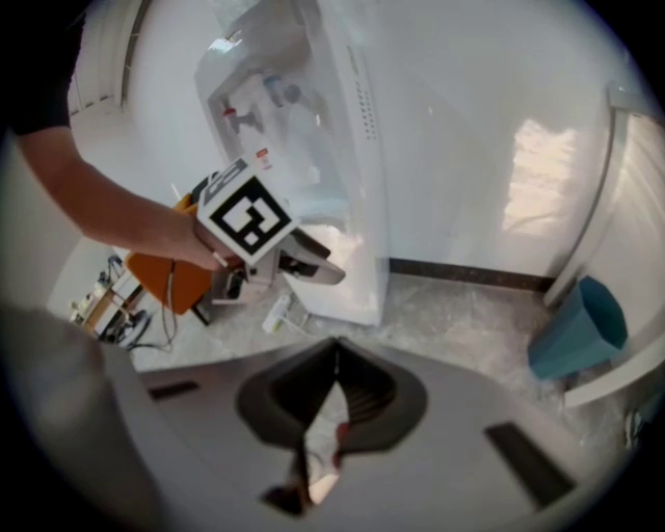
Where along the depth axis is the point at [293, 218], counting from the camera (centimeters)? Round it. 14 cm
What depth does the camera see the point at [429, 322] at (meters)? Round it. 0.49 m
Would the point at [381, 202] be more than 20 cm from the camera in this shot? yes
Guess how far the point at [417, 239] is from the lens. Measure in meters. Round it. 0.55 m
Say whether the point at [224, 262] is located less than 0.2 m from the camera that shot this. yes
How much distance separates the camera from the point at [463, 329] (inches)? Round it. 17 in
